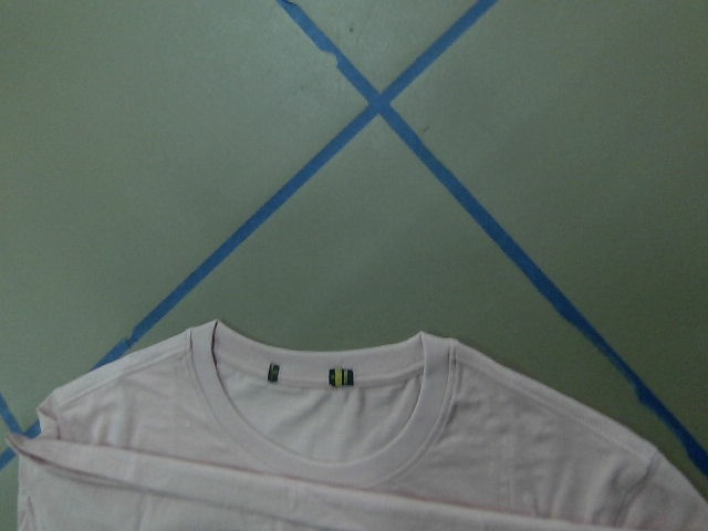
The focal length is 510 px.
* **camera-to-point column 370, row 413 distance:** 0.35 meters
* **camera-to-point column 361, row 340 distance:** 0.35 meters
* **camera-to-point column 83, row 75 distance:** 0.44 meters
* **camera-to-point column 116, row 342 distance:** 0.40 meters
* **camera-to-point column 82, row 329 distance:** 0.41 meters
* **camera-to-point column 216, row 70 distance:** 0.40 meters
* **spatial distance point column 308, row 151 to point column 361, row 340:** 0.14 meters
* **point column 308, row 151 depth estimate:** 0.38 meters
